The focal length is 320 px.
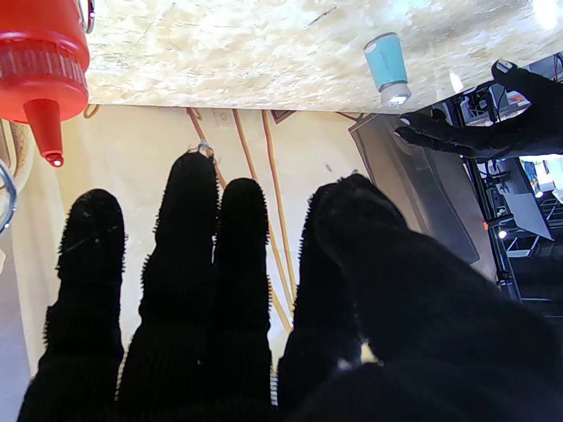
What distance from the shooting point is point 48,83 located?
10.7 centimetres

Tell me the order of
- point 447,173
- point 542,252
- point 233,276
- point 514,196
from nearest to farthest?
point 233,276
point 447,173
point 514,196
point 542,252

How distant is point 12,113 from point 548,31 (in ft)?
2.667

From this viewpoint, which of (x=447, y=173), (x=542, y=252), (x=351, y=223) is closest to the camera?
(x=351, y=223)

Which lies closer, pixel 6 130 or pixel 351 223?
pixel 351 223

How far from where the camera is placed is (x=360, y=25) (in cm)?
40.7

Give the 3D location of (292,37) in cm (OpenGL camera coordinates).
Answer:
(1.2, 20.8, -38.7)

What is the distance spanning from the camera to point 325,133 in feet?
2.396

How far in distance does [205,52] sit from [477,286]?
1.251 ft

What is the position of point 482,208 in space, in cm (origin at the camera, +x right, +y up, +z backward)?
(68.0, 0.7, -120.1)

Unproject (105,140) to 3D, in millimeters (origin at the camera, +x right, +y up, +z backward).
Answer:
(-229, 91, -388)

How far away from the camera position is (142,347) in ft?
0.240

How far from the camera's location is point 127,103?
42.6 cm

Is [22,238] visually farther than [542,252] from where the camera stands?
No

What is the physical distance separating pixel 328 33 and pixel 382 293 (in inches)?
16.28

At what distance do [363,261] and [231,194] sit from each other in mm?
53

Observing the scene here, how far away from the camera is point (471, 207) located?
1.155 metres

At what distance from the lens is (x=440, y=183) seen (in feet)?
3.418

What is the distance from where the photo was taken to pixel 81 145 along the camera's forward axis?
362mm

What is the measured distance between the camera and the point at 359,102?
74.8 centimetres

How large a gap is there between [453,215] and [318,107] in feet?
1.974

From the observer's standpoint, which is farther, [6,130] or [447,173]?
[447,173]

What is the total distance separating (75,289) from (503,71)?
1.495ft
